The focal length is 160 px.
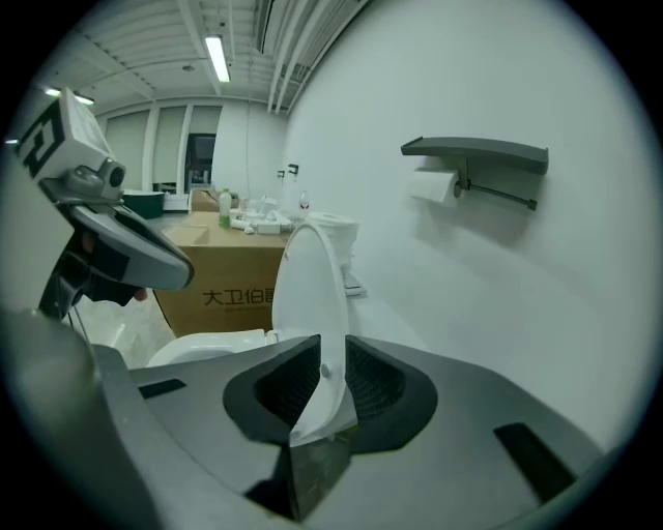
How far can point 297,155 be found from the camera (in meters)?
1.598

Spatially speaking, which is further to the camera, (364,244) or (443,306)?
(364,244)

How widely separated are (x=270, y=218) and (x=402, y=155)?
0.661 meters

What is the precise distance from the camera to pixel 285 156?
2459 mm

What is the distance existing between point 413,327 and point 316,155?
122.3 centimetres

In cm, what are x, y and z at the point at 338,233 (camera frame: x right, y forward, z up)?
(1.4, 29.8, 5.2)

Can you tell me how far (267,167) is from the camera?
10.140ft

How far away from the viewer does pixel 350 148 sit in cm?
63.3

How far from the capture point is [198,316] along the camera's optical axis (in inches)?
21.18

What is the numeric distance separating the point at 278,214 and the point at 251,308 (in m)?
0.486

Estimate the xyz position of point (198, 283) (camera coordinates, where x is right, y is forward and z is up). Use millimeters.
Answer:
(-512, 491, -88)

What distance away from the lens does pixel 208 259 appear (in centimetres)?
47.5

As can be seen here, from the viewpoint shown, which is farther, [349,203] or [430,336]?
[349,203]

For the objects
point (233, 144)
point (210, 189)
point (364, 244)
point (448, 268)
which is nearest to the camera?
point (448, 268)

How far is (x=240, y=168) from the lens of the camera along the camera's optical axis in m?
2.898

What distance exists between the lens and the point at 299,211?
929 millimetres

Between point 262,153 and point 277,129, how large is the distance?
64.7 centimetres
